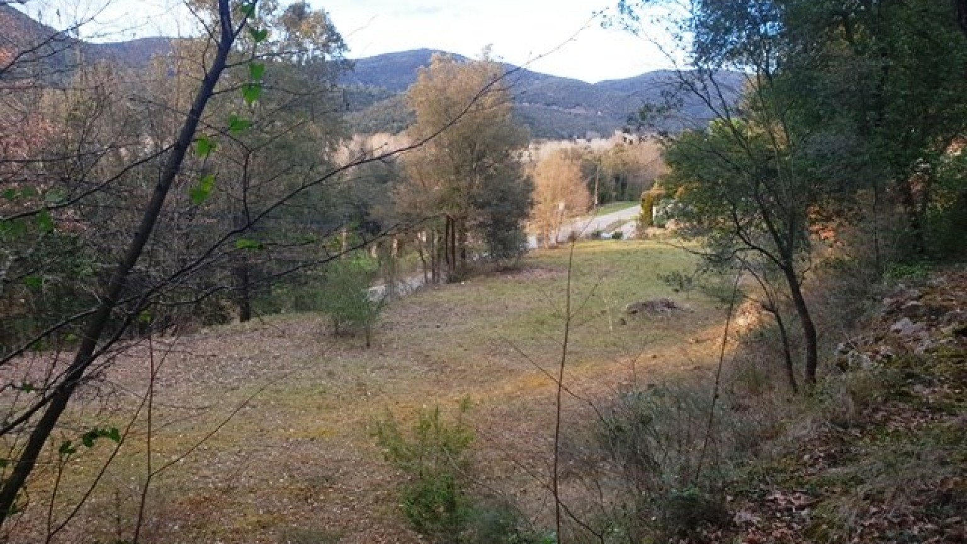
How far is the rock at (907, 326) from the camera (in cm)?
539.3
